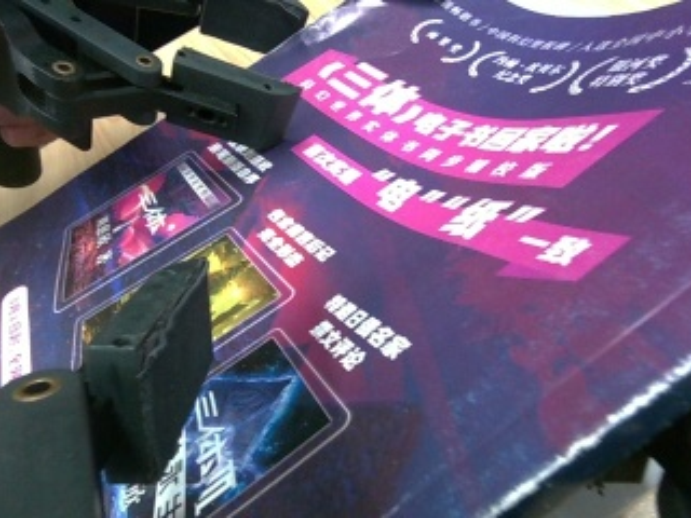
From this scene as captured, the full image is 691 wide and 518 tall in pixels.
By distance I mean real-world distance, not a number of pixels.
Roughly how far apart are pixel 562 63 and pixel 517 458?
121 millimetres

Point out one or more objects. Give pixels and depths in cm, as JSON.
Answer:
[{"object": "cover", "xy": [465, 268], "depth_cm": 10.4}]

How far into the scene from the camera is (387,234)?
12.0 centimetres

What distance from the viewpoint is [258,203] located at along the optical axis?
143mm

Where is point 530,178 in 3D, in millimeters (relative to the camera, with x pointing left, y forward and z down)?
(-40, 105, -18)

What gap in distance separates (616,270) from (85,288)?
14.4cm

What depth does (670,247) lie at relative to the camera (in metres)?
0.089

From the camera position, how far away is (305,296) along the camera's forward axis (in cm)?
11.6

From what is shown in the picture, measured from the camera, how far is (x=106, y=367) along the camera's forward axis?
0.064m

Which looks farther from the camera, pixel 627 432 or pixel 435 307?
pixel 435 307

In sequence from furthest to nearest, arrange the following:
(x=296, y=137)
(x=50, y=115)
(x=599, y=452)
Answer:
1. (x=296, y=137)
2. (x=50, y=115)
3. (x=599, y=452)

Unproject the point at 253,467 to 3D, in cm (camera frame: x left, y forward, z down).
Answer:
(1.9, 9.5, 4.3)

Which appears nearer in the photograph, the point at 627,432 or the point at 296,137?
the point at 627,432

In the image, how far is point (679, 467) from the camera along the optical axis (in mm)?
64

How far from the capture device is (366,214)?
0.126 metres

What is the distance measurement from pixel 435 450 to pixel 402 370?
1.4 centimetres

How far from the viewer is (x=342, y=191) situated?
135 mm

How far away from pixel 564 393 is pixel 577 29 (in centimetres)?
12.7
